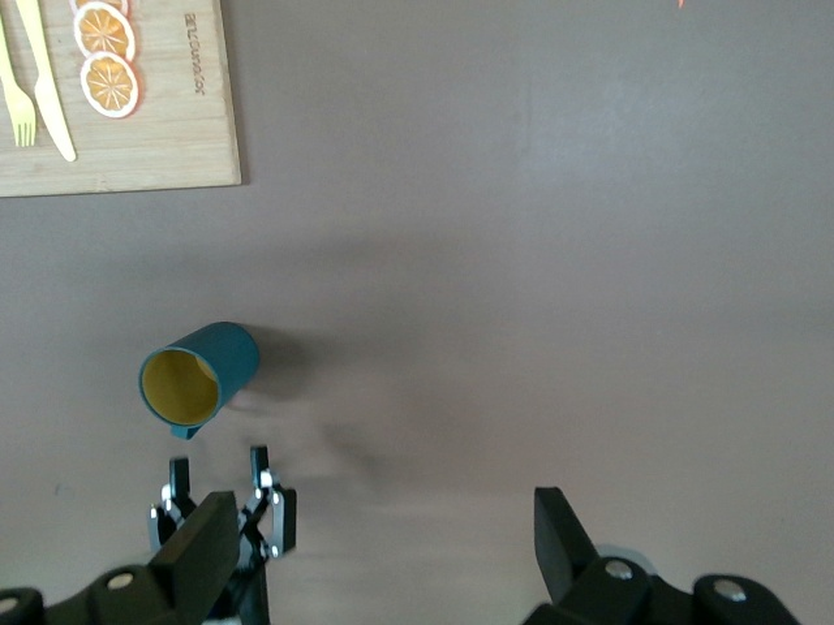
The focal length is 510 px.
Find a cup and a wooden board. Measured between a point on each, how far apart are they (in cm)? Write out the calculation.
Cup: at (189, 378), depth: about 52.4 cm
Wooden board: at (177, 142), depth: about 48.9 cm
Difference in the image plane: about 23.5 cm
Depth difference = 52.4 - 48.9 = 3.5 cm
Total distance = sqrt(difference in the image plane^2 + depth difference^2) = sqrt(23.5^2 + 3.5^2) = 23.8 cm
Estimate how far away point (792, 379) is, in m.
0.501
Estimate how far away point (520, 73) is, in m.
0.458
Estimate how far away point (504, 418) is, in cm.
54.3
